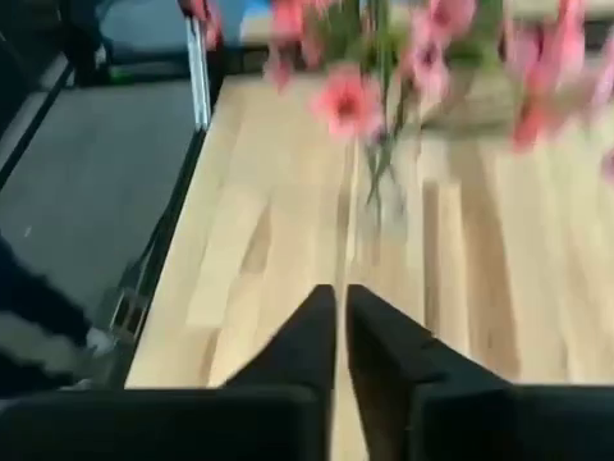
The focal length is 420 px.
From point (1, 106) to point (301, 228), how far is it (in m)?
2.216

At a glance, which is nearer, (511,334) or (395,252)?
(511,334)

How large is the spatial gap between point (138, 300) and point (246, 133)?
0.287 meters

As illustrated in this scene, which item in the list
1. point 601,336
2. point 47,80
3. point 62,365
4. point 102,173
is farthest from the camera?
point 47,80

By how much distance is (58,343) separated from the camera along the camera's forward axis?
1.399 meters

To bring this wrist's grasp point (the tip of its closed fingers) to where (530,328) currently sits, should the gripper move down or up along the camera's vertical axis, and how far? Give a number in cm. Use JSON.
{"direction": "down", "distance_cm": 7.8}

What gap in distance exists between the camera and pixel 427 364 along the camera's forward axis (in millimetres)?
65

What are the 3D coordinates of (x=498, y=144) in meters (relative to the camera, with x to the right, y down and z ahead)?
(0.244, -0.110, 0.529)

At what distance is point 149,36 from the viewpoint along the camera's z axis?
74.0 centimetres

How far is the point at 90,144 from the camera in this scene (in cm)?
198.8

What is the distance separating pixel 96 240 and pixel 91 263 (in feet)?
0.343

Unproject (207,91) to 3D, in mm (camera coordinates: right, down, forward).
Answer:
(-155, -217, 647)

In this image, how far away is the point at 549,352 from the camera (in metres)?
0.393

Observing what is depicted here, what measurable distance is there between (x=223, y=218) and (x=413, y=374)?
1.647 ft

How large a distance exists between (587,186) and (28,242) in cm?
193.5

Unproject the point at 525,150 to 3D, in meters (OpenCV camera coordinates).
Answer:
(0.272, -0.100, 0.516)

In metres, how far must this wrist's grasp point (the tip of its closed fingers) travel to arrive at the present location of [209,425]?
0.076

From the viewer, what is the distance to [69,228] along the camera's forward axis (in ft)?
5.637

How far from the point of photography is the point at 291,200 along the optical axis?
1.775 ft

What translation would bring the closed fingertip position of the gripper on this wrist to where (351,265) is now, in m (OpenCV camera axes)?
(0.041, 0.022, 0.368)

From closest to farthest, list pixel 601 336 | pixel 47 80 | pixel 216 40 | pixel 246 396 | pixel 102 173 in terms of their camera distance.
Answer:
pixel 246 396 < pixel 601 336 < pixel 216 40 < pixel 102 173 < pixel 47 80

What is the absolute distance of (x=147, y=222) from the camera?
22.34 inches

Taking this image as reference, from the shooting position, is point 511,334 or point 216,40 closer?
point 511,334

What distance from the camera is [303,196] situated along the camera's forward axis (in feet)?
1.775

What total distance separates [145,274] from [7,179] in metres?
1.903

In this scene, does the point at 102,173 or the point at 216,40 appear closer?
the point at 216,40

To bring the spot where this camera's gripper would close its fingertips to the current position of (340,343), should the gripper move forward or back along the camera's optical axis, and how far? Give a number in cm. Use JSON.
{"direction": "forward", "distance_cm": 32.1}
